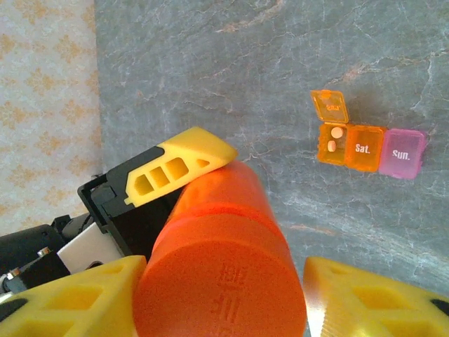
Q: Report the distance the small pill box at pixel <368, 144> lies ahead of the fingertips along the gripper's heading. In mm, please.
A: 156 millimetres more.
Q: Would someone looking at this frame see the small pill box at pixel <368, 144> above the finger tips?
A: Yes.
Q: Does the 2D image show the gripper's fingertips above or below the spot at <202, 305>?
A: The gripper's fingertips appear above the spot at <202, 305> in the 2D image.
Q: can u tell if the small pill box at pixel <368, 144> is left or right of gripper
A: Right for the small pill box at pixel <368, 144>.
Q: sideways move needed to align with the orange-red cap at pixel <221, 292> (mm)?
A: That's 2 millimetres to the left.
